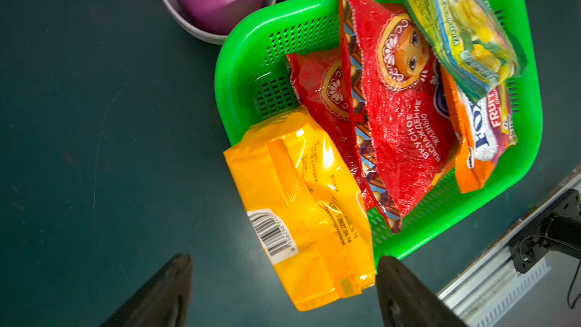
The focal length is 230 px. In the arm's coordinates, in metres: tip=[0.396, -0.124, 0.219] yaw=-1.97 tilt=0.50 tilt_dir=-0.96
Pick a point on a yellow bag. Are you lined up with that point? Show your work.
Yellow bag: at (300, 202)
Where the gripper would land: (258, 211)
Offset right in the image ≈ 0.026 m
Offset up in the image ≈ 0.007 m
Image right, in the arm's axes = (cos(yaw), sin(yaw)) = (cos(-1.97), sin(-1.97)) = (-0.389, -0.921)
Image up, in the arm's axes = (-sin(yaw), cos(yaw)) = (0.921, -0.389)
Move = offset right × image right + offset up × image up = 0.026 × (-0.389, -0.921) + 0.007 × (0.921, -0.389) = (-0.004, -0.027) m
Target = tip + move = (0.396, -0.124) + (-0.004, -0.027) = (0.392, -0.151) m
Distance to move = √((-0.004)² + (-0.027)²) = 0.027 m
Lined up (within 0.02 m)? 0.027 ≥ 0.02, so no
